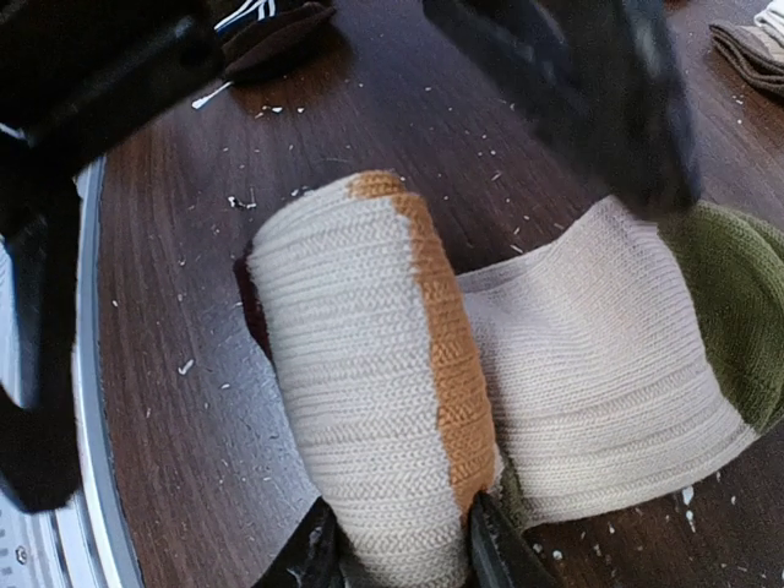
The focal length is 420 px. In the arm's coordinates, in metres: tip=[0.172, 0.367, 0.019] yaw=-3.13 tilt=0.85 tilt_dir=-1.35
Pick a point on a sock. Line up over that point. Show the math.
Sock: pixel (374, 348)
Spot straight below the gripper: (404, 514)
Error right in the image ≈ 0.003 m
Error up in the image ≈ 0.034 m
Image right, in the arm's axes = (cos(yaw), sin(yaw)) = (cos(-3.13), sin(-3.13)) = (-1.000, -0.012)
Image up, in the arm's axes = (-sin(yaw), cos(yaw)) = (0.012, -1.000)
Move = error right × image right + error up × image up = 0.003 × (-1.000, -0.012) + 0.034 × (0.012, -1.000) = (-0.003, -0.034) m
Target = tip + move = (0.172, 0.367) + (-0.003, -0.034) = (0.169, 0.333) m
Distance to move = √((-0.003)² + (-0.034)²) = 0.034 m
Lined up to begin with (within 0.02 m)? 0.034 ≥ 0.02, so no
